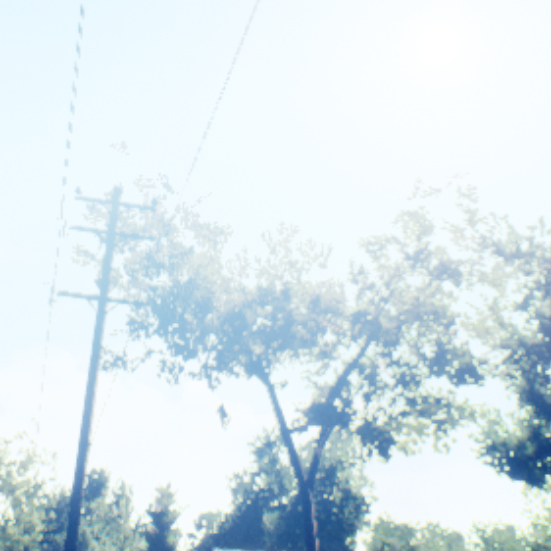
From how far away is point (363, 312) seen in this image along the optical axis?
24.2m

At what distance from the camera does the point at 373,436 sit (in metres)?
21.4

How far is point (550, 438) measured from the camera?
1824 inches

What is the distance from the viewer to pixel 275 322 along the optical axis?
1115 inches

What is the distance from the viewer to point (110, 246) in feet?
48.5
